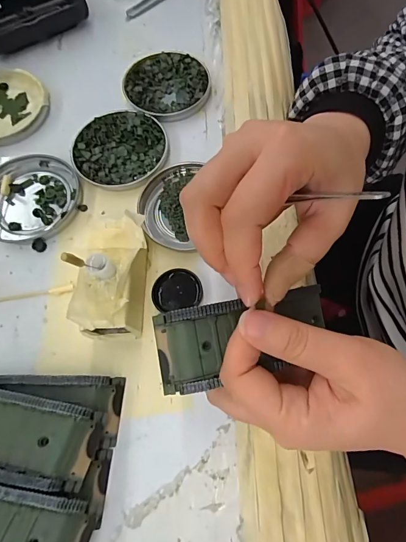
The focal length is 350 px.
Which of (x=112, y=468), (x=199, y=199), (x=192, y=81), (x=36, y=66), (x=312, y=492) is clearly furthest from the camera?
(x=36, y=66)

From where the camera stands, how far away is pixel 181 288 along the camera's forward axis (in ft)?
0.904

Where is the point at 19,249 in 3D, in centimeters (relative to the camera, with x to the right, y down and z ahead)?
(-13.5, -1.7, 31.3)

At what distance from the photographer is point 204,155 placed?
1.045 ft

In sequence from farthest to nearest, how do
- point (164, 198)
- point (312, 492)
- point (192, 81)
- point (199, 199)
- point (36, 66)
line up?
point (36, 66)
point (192, 81)
point (164, 198)
point (312, 492)
point (199, 199)

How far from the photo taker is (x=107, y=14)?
39.8cm

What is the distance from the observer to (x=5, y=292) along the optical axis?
30.2cm

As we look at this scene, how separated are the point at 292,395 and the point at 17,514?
164 millimetres

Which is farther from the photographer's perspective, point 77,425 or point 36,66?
point 36,66

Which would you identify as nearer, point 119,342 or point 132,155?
point 119,342

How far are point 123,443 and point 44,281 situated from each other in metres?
0.134

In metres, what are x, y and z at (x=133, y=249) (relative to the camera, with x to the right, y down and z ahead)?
(-0.042, -0.015, 0.258)

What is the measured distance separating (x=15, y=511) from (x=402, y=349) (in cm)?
30.4

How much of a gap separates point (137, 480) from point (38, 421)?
0.231ft

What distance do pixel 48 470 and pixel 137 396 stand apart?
0.060 m

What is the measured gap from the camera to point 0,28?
401 mm

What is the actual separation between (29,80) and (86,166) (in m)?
0.117

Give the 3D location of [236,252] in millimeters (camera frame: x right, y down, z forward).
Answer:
(18, -9, 157)

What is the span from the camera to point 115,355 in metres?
0.269

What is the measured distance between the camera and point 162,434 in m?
0.246

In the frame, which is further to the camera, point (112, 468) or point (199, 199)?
point (112, 468)

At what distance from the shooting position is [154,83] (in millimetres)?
349

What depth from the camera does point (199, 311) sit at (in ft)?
0.621
